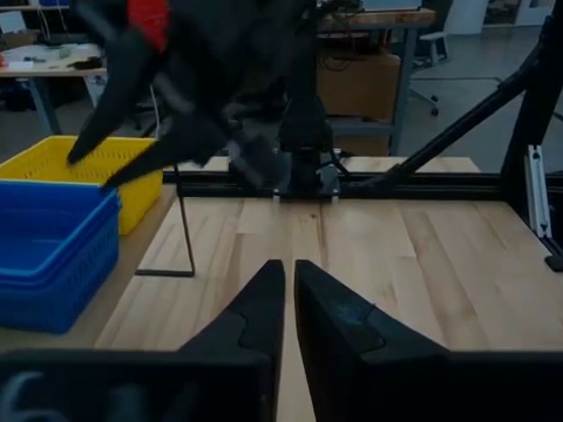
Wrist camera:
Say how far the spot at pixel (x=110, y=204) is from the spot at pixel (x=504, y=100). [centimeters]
62 cm.
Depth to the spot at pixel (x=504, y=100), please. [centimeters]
63 cm.
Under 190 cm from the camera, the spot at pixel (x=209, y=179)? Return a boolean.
True
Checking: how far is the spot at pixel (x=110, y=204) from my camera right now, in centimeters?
32 cm.
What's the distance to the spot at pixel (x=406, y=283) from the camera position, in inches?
21 in.
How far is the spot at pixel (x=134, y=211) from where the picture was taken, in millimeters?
391 mm.
